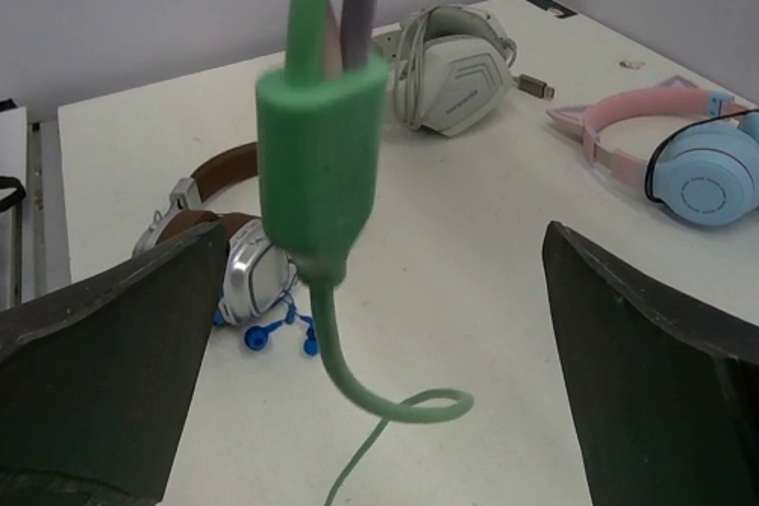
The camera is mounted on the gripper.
Input: Which way, right or left, should the padded blue earcup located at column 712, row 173 be shifted to be centred horizontally in the image?
Output: left
Input: Compared to the padded blue earcup, does the headphones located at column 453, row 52 lie to the left or the right in this wrist-camera image?
Output: left
Input: With fingers that open to 10 cm, is the padded blue earcup too wide for the gripper to close around it? Return a boolean.
Output: false
